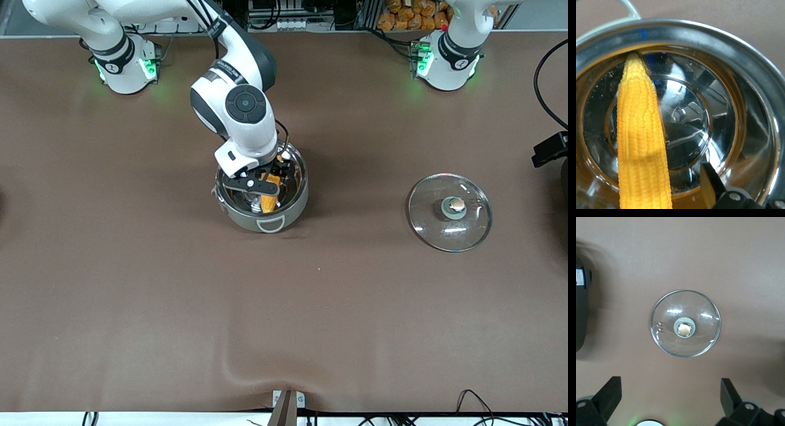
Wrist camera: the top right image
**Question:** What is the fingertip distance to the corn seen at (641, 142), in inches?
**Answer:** 0.7

